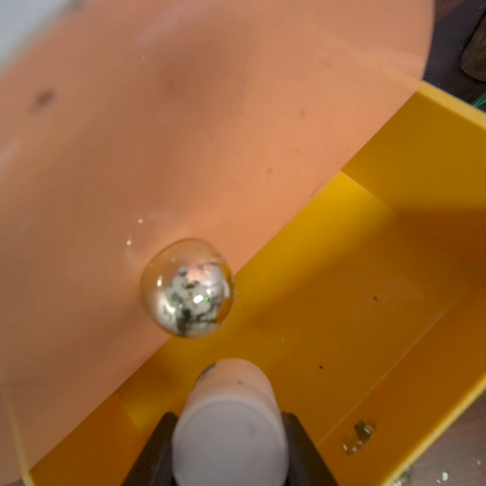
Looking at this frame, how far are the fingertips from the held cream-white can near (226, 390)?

The held cream-white can near (226, 390) is 2.6 centimetres away.

